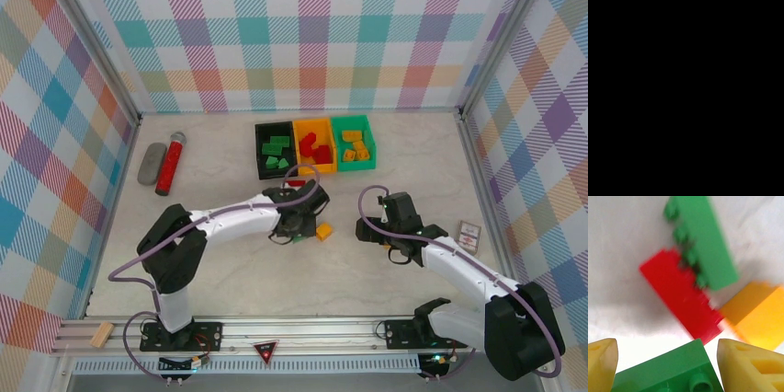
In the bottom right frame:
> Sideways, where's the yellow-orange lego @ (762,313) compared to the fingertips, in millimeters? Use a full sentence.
Measured left/right from the fingertips, the yellow-orange lego @ (762,313) sits 60 mm right.
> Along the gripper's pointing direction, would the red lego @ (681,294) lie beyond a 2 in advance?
No
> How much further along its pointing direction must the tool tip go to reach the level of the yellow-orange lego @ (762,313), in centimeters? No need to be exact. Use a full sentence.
Along where the gripper points, the separation between its tips and the yellow-orange lego @ (762,313) is 3 cm.
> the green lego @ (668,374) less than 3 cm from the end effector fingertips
Yes
